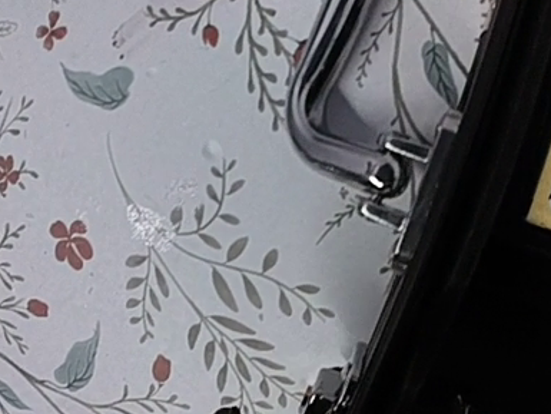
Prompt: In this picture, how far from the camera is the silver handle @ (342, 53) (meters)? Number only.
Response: 0.116

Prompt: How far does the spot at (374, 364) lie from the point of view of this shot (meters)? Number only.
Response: 0.094

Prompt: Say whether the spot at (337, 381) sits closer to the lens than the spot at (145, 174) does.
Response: Yes.

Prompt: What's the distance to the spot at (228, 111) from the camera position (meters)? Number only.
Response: 0.131

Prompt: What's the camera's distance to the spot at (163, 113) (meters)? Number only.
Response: 0.135

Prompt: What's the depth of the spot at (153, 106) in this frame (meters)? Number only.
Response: 0.135

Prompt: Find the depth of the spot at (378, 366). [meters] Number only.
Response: 0.093

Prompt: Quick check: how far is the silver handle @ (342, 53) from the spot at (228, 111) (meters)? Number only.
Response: 0.035

